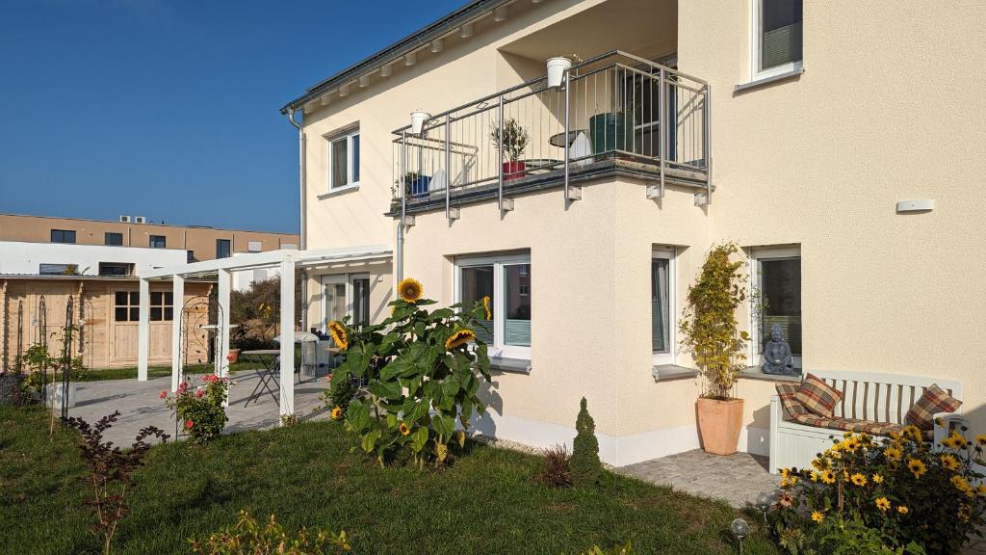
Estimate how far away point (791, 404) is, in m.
6.227
